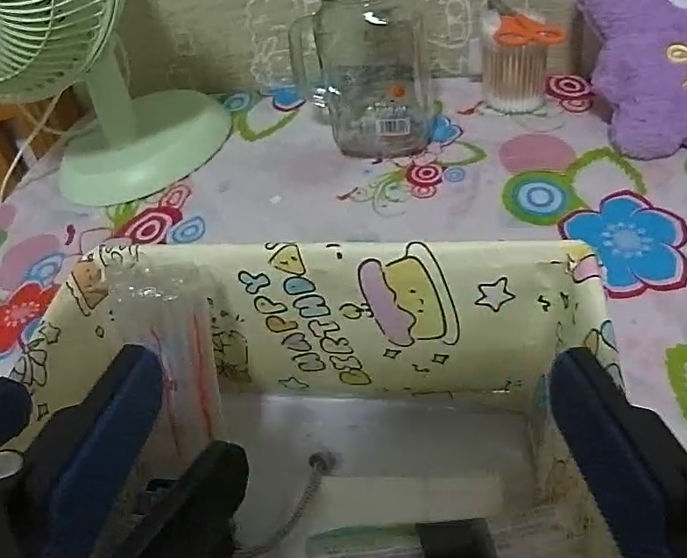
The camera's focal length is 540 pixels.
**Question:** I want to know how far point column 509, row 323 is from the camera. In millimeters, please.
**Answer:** 187 mm

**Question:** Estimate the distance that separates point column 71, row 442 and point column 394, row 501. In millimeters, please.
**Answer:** 149 mm

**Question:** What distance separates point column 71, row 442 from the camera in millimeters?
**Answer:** 82 mm

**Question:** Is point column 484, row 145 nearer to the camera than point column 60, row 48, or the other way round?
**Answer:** point column 60, row 48

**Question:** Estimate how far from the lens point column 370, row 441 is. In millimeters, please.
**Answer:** 222 mm

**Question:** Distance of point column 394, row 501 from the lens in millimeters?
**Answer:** 201 mm

